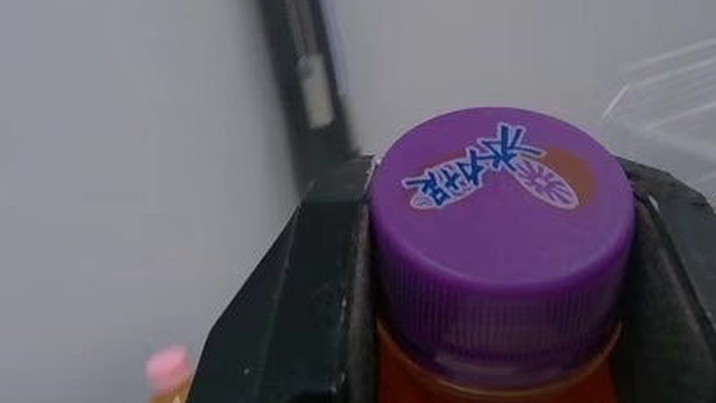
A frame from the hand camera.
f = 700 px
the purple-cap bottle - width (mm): 27
